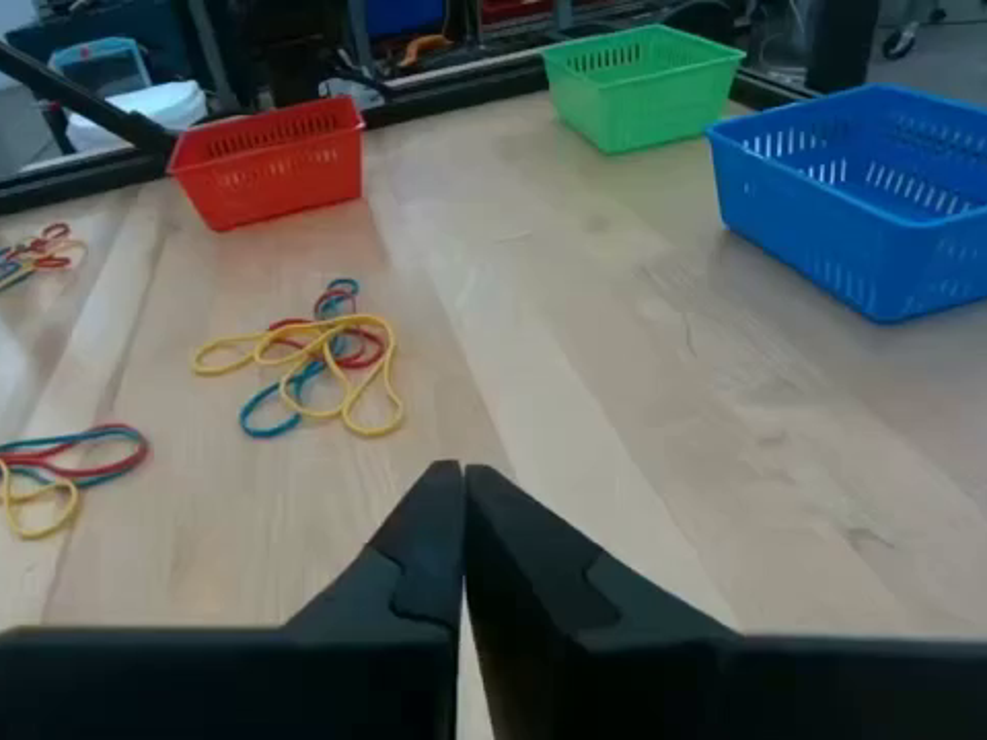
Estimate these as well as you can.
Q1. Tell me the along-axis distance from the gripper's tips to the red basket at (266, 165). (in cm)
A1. 42.1 centimeters

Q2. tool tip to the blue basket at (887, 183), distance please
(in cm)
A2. 40.1 centimeters

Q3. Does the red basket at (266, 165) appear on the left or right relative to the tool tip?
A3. Left

